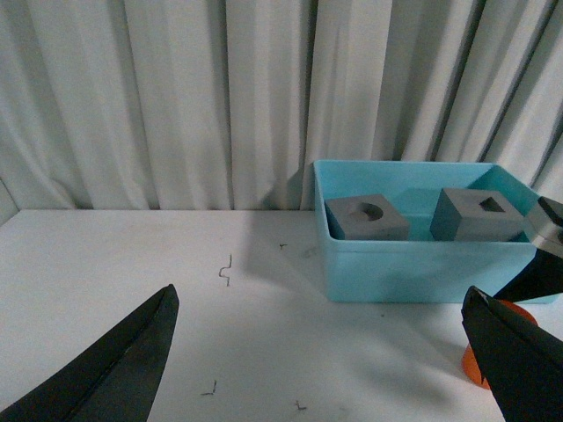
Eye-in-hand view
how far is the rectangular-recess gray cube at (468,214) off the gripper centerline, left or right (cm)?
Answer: 24.3 cm to the right
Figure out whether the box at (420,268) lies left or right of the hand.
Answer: Right
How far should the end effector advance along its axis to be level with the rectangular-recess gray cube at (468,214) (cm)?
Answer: 32.9 cm
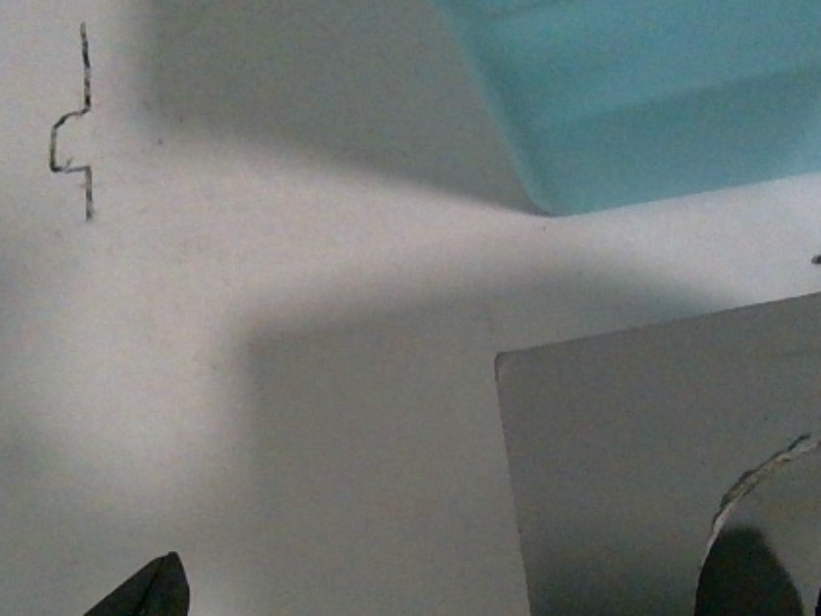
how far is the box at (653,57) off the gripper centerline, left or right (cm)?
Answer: 2.9 cm to the right
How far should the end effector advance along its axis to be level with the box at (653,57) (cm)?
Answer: 5.8 cm
